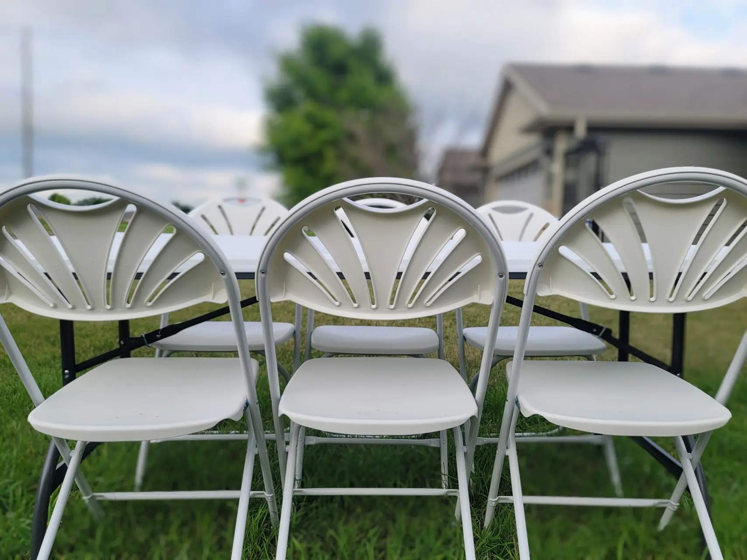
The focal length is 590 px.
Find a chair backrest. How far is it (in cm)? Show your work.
Position in the image: (382, 263)
Edges: (258, 272), (503, 254)
Span in the image = √((503 − 258)² + (272 − 254)²) = 246 px
Real span ≈ 41.7 cm
Depth = focal length × real span ÷ span in the image = 590 × 41.7 ÷ 246 = 100.0 cm
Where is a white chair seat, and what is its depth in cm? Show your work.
Position in the image: (145, 400)
Edges: (28, 418), (254, 380)
Span in the image = √((254 − 28)² + (418 − 380)²) = 229 px
Real span ≈ 42.1 cm
Depth = focal length × real span ÷ span in the image = 590 × 42.1 ÷ 229 = 108.5 cm
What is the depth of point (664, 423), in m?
1.01
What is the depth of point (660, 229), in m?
0.99
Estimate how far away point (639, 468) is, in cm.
158.6
